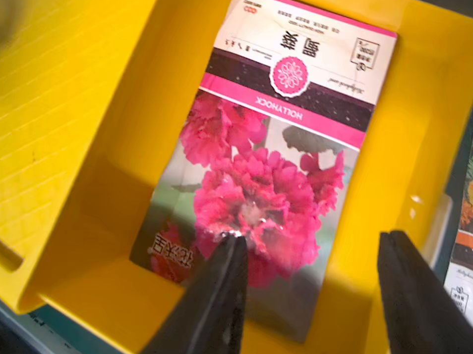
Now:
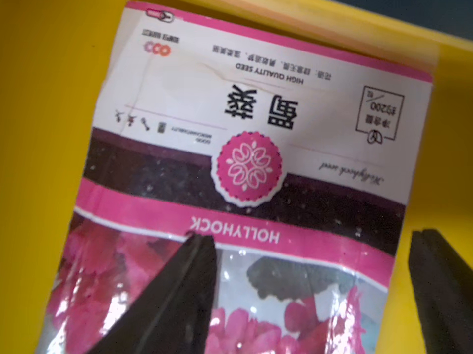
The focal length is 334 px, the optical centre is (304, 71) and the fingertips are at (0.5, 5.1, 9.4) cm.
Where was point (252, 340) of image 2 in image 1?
[280, 169]
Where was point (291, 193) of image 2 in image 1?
[311, 93]
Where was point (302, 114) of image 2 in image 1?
[321, 49]
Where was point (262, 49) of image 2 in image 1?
[303, 14]
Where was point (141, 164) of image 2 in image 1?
[235, 66]
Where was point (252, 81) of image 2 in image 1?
[296, 30]
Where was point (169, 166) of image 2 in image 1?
[249, 68]
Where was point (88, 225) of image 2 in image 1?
[205, 94]
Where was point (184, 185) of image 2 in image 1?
[255, 80]
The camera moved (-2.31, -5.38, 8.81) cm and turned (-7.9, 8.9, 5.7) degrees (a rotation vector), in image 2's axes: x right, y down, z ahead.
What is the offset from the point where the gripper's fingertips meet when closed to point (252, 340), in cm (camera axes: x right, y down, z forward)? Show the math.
Same point in image 1: (280, 169)
Lens distortion: small
Corrected for the turn = (280, 169) rotated by (7.9, -8.9, -5.7) degrees = (236, 127)
Shift in y = 127 − 340 = -213 px
Pixels from centre = 127 − 71 = 56 px
Depth = (focal length × move down − pixels from centre × move ahead) ÷ shift = (334 × (-5.38) − 56 × 8.81) ÷ (-213) = (-1796.92 − 493.36) ÷ (-213) = -2290.28 ÷ (-213) = 10.8 cm
Right of the camera ≈ -1.7 cm
Down from the camera ≈ 8.1 cm
From the fingertips = (right, down, depth) − fingertips = (-1.7, 8.1, 10.8) − (0.5, 5.1, 9.4) = (-2.2, 3.0, 1.4) cm
Between the fingers? no
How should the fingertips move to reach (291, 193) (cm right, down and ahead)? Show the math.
Same point in image 1: (311, 93)
Lens distortion: small
Corrected for the turn = (311, 93) rotated by (7.9, -8.9, -5.7) degrees = (259, 49)
Shift in y = 49 − 193 = -144 px
Pixels from centre = 49 − 71 = -22 px
Depth = (focal length × move down − pixels from centre × move ahead) ÷ shift = (334 × (-5.38) − (-22) × 8.81) ÷ (-144) = (-1796.92 − (-193.82)) ÷ (-144) = -1603.1 ÷ (-144) = 11.1 cm
Right of the camera ≈ -0.4 cm
Down from the camera ≈ 3.8 cm
From the fingertips = (right, down, depth) − fingertips = (-0.4, 3.8, 11.1) − (0.5, 5.1, 9.4) = (-0.9, -1.3, 1.7) cm
Between the fingers? no
